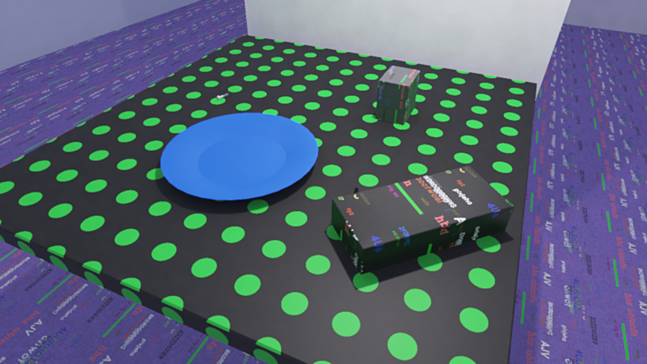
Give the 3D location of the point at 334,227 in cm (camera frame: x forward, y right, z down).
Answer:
(48.5, 1.3, 5.3)

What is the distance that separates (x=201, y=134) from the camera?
2.077 feet

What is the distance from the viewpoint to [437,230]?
43.6 cm

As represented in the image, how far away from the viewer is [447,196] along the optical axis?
0.47 metres

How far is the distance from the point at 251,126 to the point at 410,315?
15.47 inches

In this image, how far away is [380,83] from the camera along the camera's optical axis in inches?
25.83

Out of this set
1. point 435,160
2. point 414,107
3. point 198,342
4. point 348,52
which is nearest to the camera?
point 435,160

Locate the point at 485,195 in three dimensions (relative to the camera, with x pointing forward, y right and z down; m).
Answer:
(0.477, 0.188, 0.015)

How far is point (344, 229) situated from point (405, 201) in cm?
7.8

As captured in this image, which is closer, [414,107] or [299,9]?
[414,107]

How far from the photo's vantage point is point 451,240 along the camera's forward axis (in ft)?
1.50

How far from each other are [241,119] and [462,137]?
0.35 meters

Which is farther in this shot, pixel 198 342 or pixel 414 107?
pixel 198 342

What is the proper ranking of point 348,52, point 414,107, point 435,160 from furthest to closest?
point 348,52 > point 414,107 > point 435,160

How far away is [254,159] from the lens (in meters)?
0.59

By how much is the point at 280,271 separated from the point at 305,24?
0.72 metres

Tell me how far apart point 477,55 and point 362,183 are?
48.7 cm

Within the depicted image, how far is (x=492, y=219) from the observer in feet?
1.52

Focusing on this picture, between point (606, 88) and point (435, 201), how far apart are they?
2349 mm

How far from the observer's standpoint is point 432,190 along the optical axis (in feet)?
1.59

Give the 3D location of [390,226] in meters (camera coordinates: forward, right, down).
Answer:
(0.436, 0.071, 0.047)

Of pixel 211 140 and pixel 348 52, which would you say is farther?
pixel 348 52

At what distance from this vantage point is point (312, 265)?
445 mm
